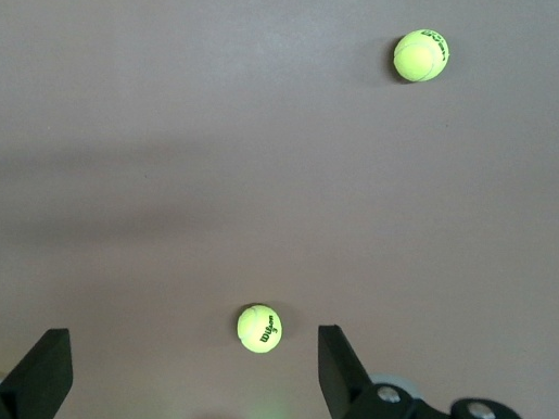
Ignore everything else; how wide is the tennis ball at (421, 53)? 2.5 in
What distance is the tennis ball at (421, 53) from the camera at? 20.7 in
